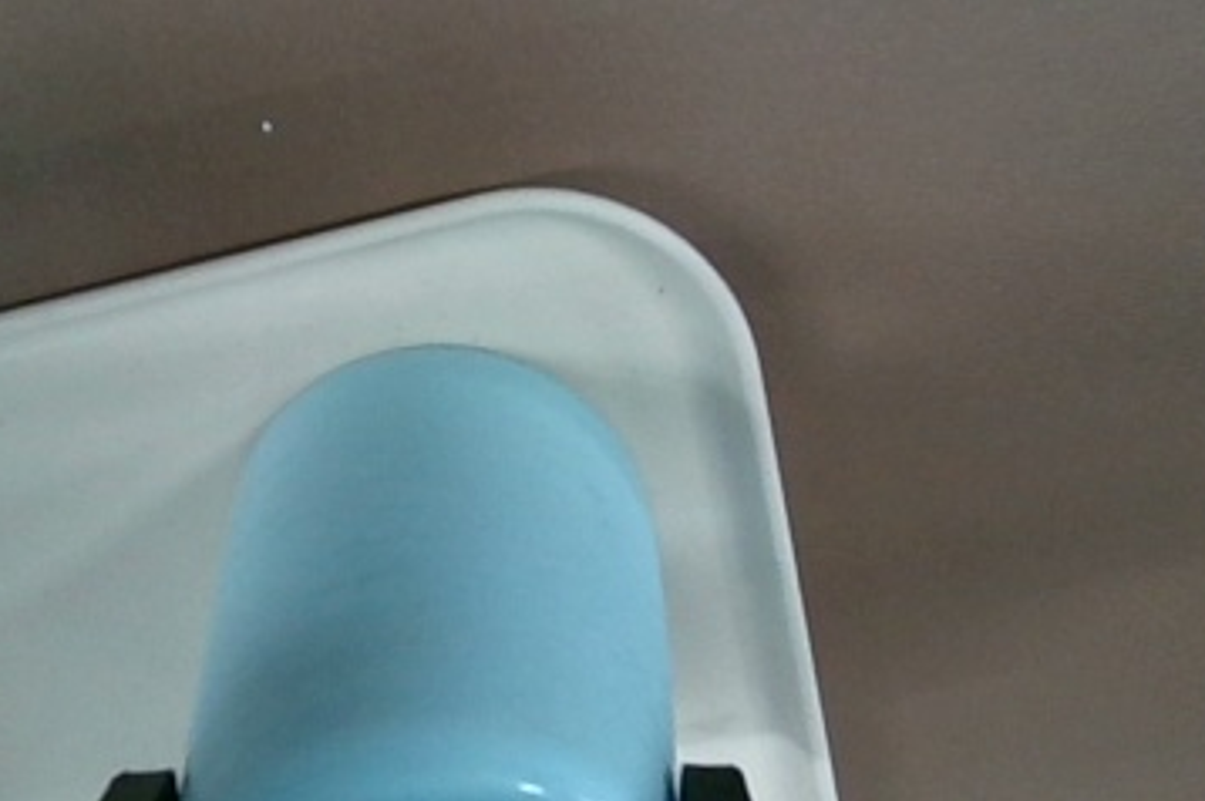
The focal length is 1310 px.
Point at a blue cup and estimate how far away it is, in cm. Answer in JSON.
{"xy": [422, 762], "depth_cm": 13.0}
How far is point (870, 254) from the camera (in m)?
0.206
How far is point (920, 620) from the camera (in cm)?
22.8
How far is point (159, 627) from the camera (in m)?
0.219
